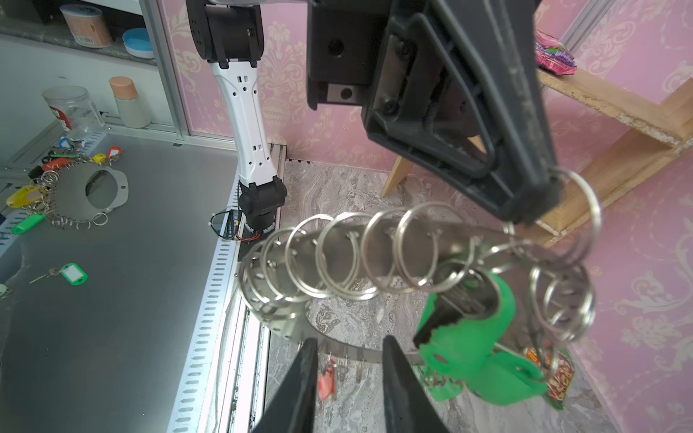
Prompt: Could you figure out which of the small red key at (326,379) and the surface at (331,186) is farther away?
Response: The surface at (331,186) is deeper.

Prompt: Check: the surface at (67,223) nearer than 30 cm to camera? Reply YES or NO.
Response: NO

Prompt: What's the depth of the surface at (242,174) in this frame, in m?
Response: Roughly 0.460 m from the viewpoint.

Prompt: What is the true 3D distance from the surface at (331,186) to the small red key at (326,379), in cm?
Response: My estimate is 47.1 cm.

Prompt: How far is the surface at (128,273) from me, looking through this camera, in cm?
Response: I'd say 45.7 cm.

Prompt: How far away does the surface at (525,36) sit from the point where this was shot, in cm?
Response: The camera is 7.0 cm from the surface at (525,36).

